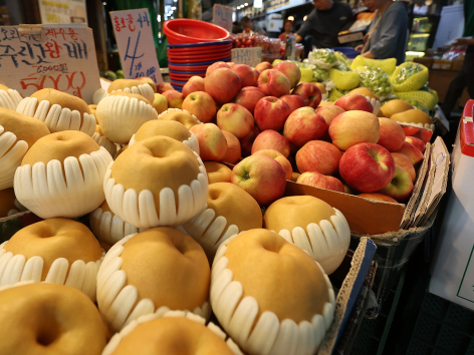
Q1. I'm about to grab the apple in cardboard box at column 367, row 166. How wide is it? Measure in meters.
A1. 0.080

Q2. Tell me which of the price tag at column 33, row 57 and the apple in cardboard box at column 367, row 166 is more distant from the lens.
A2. price tag

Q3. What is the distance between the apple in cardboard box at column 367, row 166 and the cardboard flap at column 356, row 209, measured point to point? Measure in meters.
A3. 0.082

